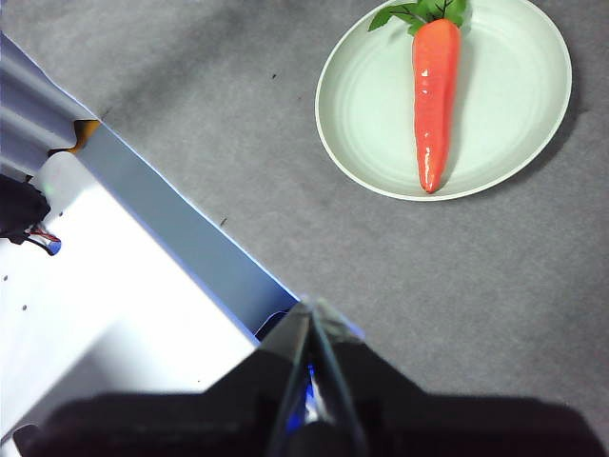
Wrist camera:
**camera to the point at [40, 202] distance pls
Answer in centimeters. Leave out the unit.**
51.5

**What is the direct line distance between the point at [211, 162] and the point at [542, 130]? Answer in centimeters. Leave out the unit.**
29.0

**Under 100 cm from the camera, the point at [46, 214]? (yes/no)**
Yes

